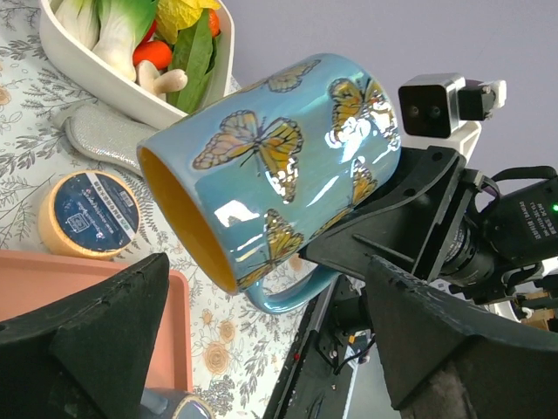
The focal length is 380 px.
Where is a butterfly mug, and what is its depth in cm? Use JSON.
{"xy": [266, 165], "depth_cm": 15.4}
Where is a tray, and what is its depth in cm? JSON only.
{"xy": [4, 283], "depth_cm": 34.3}
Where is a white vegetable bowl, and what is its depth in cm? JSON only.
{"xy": [76, 61], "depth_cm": 45.5}
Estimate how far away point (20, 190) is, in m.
0.402
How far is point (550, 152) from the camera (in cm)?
71.8
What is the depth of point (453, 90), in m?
0.256
